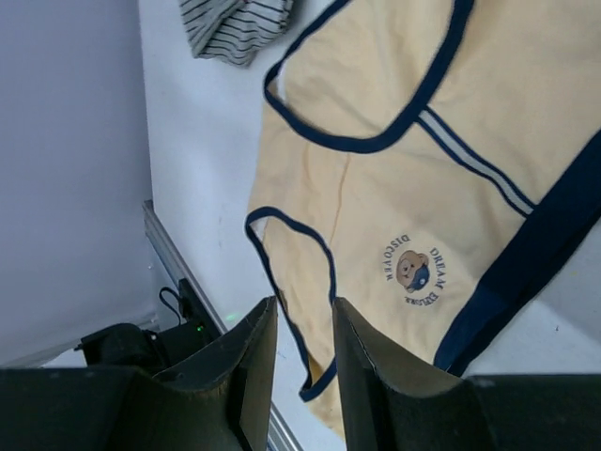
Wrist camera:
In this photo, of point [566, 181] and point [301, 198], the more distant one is point [301, 198].
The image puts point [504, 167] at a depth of 14.8 centimetres.
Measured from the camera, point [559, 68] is 12.5 centimetres away.
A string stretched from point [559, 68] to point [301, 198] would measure 17.2 centimetres.
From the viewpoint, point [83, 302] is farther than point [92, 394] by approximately 69.8 centimetres.
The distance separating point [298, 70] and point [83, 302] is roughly 70.6 centimetres.
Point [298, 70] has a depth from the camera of 23.7 centimetres.
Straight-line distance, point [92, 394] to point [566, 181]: 15.2 centimetres.
